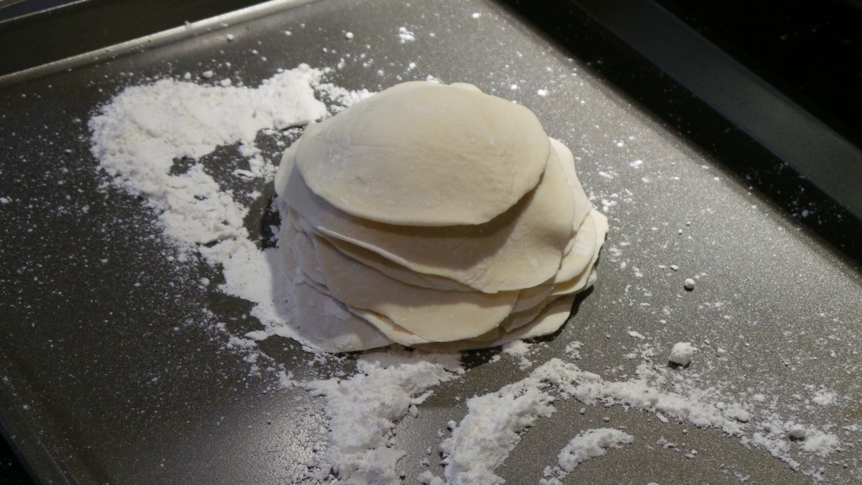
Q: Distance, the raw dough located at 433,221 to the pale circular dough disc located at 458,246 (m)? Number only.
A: 0.015
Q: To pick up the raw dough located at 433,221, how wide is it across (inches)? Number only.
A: 4.4
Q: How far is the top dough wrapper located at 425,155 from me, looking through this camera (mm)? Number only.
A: 366
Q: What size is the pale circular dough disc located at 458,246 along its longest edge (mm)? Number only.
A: 101
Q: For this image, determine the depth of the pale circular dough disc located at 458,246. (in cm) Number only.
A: 36.8
